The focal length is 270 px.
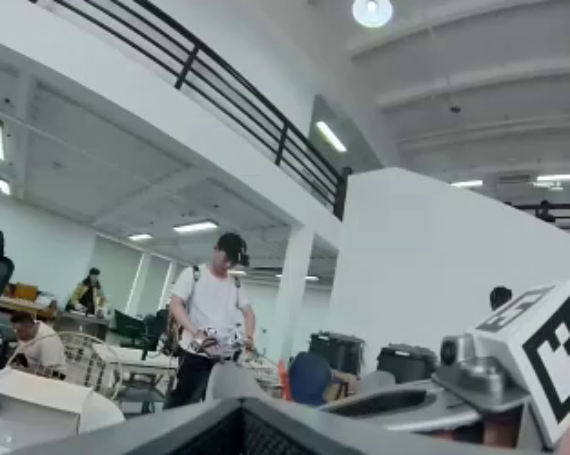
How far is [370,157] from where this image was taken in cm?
602.8

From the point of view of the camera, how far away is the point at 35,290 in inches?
174.11

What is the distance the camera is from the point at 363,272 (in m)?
3.888

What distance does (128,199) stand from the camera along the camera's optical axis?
4318 mm

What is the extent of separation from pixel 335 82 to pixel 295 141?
1682 mm

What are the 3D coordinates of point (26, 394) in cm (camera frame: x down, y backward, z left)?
(35.9, -37.8, 56.4)

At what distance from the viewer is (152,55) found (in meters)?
2.228

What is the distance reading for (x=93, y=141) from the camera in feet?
9.136

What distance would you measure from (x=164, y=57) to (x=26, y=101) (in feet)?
4.662

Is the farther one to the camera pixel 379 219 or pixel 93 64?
pixel 379 219

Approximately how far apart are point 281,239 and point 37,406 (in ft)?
14.168

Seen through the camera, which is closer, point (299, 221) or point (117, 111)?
point (117, 111)

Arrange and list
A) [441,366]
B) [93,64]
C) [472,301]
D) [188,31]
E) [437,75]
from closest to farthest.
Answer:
[441,366] → [93,64] → [188,31] → [472,301] → [437,75]

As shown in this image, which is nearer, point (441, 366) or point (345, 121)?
point (441, 366)

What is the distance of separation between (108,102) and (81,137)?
139.7cm

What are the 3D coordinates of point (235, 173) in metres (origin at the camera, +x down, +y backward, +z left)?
(-0.542, -2.714, 0.479)

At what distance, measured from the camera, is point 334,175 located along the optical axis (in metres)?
4.651

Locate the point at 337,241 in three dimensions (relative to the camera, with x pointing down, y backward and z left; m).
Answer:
(0.199, -4.200, -0.801)

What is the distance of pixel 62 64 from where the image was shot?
1.485 metres

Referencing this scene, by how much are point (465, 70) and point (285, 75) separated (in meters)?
3.361

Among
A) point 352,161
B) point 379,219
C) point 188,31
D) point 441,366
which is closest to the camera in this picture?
point 441,366

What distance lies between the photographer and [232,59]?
125.57 inches

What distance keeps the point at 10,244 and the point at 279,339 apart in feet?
18.798
